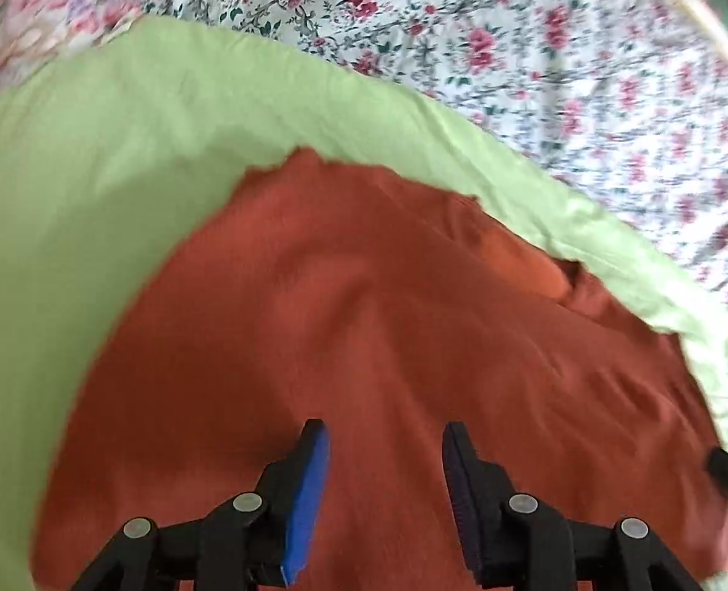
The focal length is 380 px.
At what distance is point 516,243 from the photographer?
13.02 inches

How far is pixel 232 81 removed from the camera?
31.5 cm

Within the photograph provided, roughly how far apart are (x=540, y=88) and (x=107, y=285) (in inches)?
19.60

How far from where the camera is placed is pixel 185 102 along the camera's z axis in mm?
277

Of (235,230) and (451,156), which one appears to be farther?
(451,156)

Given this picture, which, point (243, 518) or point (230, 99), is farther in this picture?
point (230, 99)

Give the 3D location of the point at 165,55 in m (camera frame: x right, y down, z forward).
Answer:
(-0.210, -0.256, 0.303)

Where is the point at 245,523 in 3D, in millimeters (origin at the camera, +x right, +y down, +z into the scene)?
(-26, 47, 67)

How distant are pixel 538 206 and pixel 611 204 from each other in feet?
0.628

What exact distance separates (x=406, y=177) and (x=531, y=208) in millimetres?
170

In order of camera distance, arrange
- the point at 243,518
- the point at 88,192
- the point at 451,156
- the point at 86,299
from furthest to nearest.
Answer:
the point at 451,156 → the point at 88,192 → the point at 86,299 → the point at 243,518

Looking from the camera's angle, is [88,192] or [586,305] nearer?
[88,192]

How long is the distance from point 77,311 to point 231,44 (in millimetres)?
357

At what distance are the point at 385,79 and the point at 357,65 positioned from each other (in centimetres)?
4.0

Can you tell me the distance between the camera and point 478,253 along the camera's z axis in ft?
0.987

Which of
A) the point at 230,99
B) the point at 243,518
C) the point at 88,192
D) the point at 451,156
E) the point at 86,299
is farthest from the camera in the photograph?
the point at 451,156

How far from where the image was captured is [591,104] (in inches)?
15.94

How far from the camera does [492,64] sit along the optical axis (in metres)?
0.386

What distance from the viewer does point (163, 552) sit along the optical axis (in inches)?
2.33

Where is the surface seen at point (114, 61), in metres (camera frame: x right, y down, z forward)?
(-0.258, -0.247, 0.274)

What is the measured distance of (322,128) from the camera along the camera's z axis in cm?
32.3

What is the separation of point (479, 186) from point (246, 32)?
0.336 meters

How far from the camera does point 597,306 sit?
34.1cm
